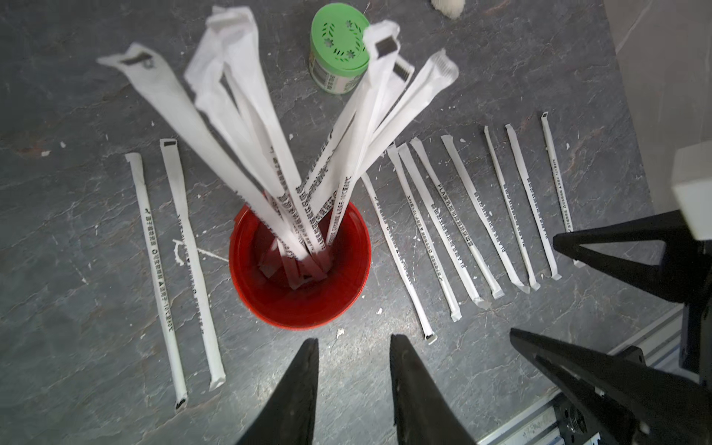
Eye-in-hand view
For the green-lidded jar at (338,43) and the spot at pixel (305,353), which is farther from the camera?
green-lidded jar at (338,43)
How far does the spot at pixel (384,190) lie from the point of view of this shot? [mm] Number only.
312
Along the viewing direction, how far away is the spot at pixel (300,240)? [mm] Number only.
199
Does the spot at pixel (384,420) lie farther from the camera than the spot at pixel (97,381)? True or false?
True
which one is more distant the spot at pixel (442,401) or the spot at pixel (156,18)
spot at pixel (156,18)
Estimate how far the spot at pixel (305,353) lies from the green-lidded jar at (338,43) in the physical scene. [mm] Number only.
268
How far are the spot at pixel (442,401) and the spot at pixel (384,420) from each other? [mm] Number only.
290
